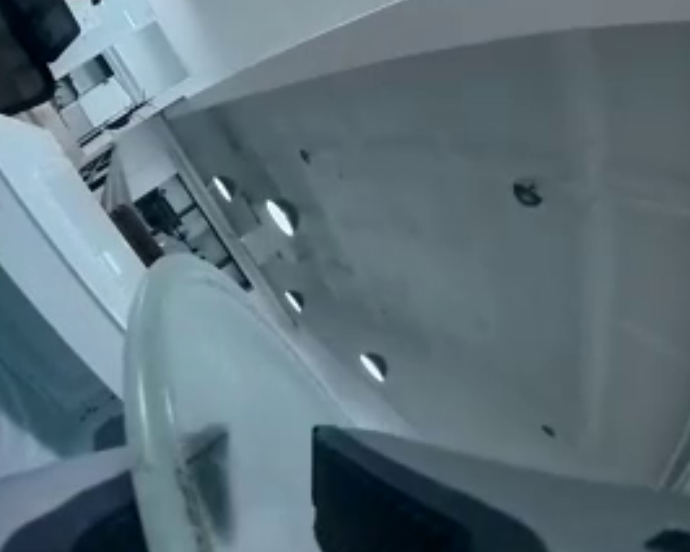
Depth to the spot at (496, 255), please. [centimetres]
The z-distance from the camera to the spot at (496, 255) is 307.1 centimetres.
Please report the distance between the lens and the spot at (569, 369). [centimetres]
Along the camera's viewing axis, the spot at (569, 369) is 322.2 centimetres out.
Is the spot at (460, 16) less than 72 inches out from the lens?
yes
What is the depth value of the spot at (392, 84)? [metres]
Relative to the camera, the spot at (392, 84) sits at a depth of 2.660 metres.
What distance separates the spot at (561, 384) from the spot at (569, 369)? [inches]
The direct distance between the spot at (561, 384) and the spot at (569, 369) works out to 10.2 inches.
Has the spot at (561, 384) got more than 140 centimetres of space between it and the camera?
yes
